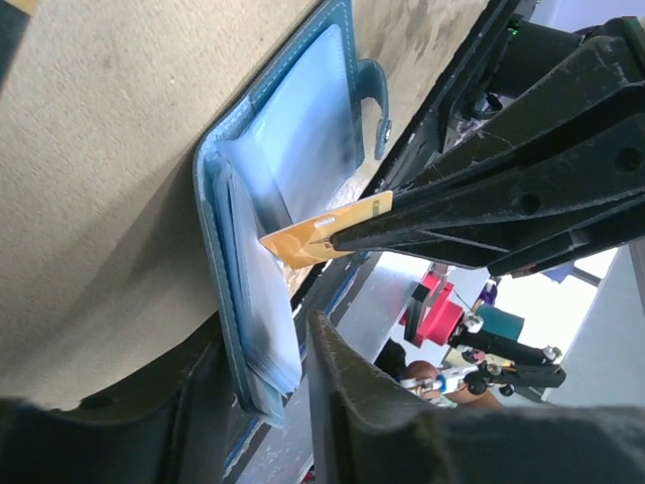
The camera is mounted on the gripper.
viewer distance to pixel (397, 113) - 28.5 centimetres
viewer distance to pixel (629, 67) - 14.6 centimetres
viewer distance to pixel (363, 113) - 23.2 centimetres
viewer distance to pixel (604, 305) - 266.3 centimetres
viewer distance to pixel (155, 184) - 12.4 centimetres
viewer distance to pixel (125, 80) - 10.0 centimetres
